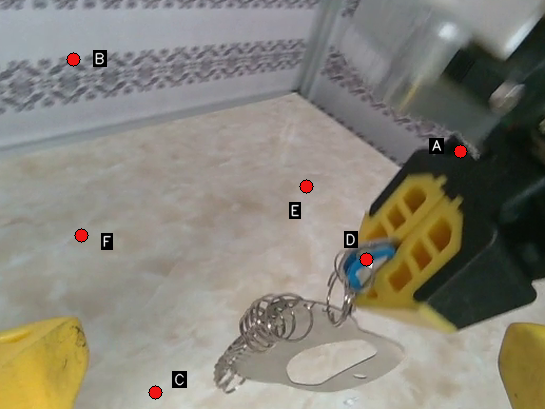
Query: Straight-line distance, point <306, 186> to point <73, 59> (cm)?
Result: Around 37.7 cm.
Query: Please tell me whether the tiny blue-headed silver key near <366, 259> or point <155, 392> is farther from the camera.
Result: Probably point <155, 392>.
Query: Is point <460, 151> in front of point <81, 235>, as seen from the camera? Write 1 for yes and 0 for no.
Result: 1
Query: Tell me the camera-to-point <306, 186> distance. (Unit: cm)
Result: The depth is 65.8 cm.
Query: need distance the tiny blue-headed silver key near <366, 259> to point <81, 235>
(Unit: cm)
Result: About 40.6 cm, straight-line.
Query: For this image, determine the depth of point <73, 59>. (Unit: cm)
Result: It's roughly 56.4 cm from the lens.
